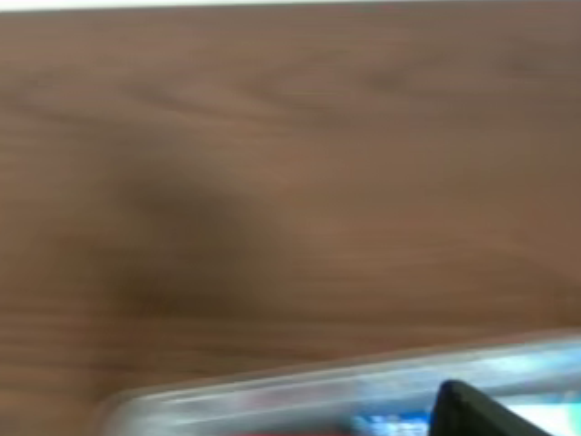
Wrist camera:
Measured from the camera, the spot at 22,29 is 48.3 cm away.
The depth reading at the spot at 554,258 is 46.5 cm.
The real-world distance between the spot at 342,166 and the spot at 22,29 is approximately 30.0 cm.
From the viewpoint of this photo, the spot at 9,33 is 47.8 cm away.
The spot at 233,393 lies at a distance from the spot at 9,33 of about 38.7 cm.
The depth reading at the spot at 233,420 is 28.8 cm.
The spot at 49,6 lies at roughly 49.8 cm from the camera.
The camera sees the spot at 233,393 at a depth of 26.6 cm.
